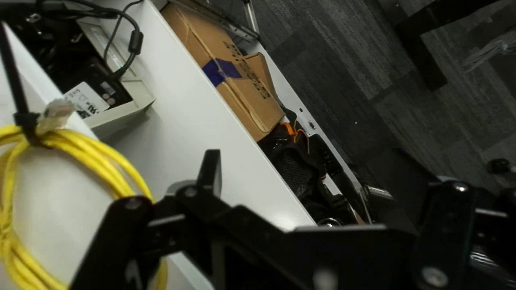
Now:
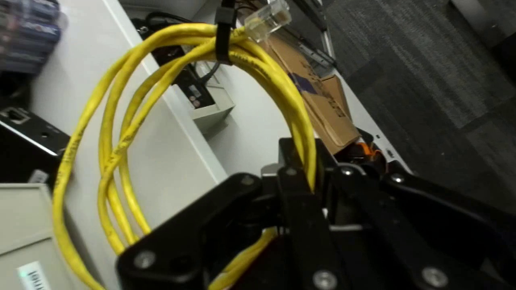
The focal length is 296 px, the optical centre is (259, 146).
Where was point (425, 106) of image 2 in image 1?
[341, 79]
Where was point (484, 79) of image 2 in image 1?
[389, 55]
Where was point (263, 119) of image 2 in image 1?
[187, 111]
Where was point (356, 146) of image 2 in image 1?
[280, 126]
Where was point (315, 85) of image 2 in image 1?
[240, 67]
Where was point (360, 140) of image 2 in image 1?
[285, 119]
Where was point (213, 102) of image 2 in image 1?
[131, 98]
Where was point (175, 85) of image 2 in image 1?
[83, 84]
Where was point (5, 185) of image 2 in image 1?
out of view
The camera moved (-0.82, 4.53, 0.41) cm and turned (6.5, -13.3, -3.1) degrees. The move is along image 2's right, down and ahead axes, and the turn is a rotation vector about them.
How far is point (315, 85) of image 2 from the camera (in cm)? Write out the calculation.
Match in image 1: (240, 67)
Lens distortion: small
Corrected for the turn = (240, 67) rotated by (-6.5, 13.3, 3.1) degrees = (312, 102)
Disparity in y = 102 - 85 = 17 px
Pixels from centre = 102 - 146 = -44 px
Depth = (focal length * move down - pixels from centre * move ahead) / disparity = (296 * 4.53 - (-44) * 0.41) / 17 = (1340.88 - (-18.04)) / 17 = 1358.92 / 17 = 79.9 cm
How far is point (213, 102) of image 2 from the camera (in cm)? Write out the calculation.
Match in image 1: (131, 98)
Lens distortion: small
Corrected for the turn = (131, 98) rotated by (-6.5, 13.3, 3.1) degrees = (209, 130)
Disparity in y = 130 - 102 = 28 px
Pixels from centre = 130 - 146 = -16 px
Depth = (focal length * move down - pixels from centre * move ahead) / disparity = (296 * 4.53 - (-16) * 0.41) / 28 = (1340.88 - (-6.56)) / 28 = 1347.44 / 28 = 48.1 cm
